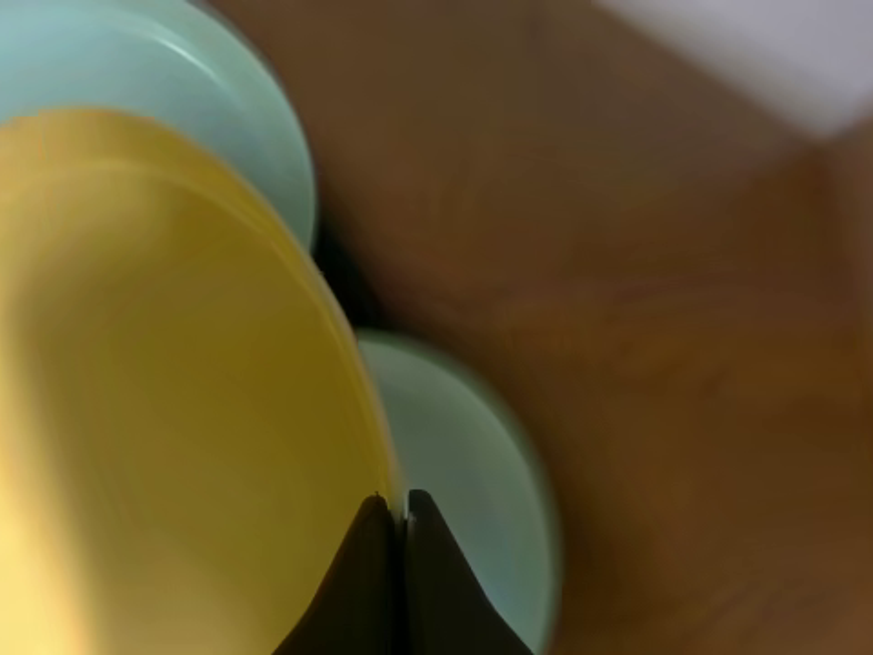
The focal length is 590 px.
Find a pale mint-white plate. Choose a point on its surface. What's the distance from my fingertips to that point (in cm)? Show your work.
Where the fingertips would meet: at (380, 542), depth ≈ 9.5 cm
Pale mint-white plate: at (466, 455), depth ≈ 32.1 cm
Ahead = object depth - fingertip depth = 32.1 - 9.5 = 22.6 cm
Right of the fingertips ≈ 4.6 cm
Down from the fingertips ≈ 3.6 cm
Total distance = √(ahead² + right² + down²) = √(22.6² + 4.6² + 3.6²) = 23.3 cm
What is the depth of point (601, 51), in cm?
48.6
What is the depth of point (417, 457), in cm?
30.7
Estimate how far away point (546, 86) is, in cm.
44.1
